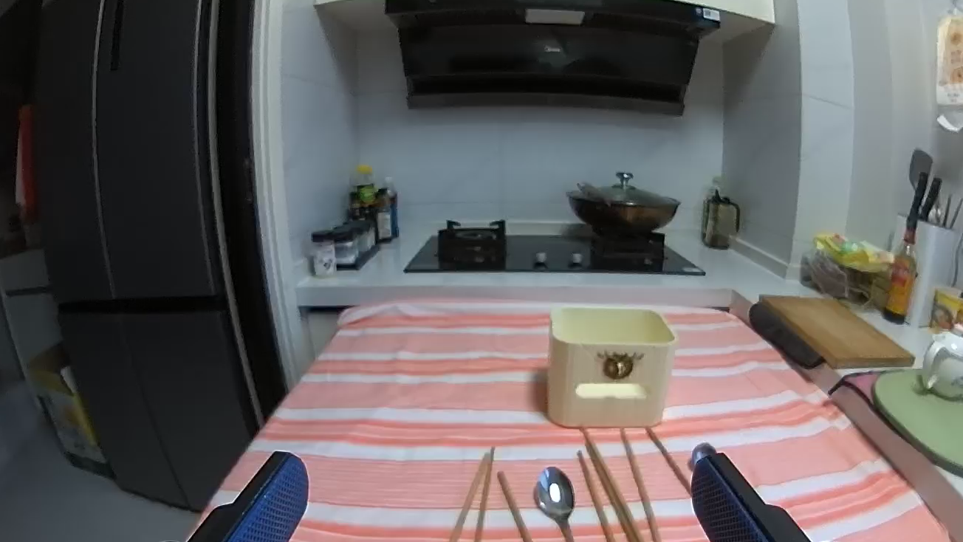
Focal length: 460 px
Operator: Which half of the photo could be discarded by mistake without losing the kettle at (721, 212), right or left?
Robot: Left
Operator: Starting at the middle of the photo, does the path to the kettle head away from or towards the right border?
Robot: Towards
